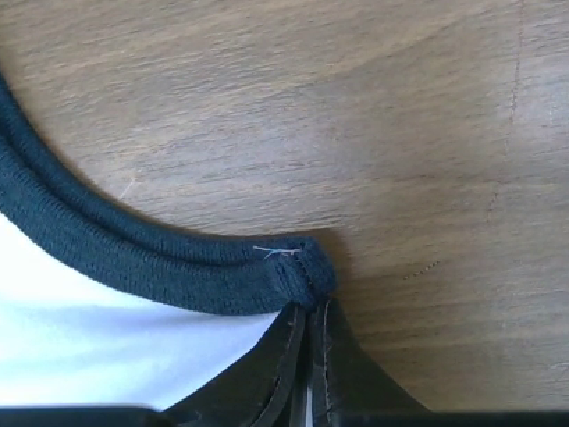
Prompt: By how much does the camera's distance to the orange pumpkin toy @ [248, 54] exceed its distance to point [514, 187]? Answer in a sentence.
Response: This image doesn't seem to have an orange pumpkin toy in it.

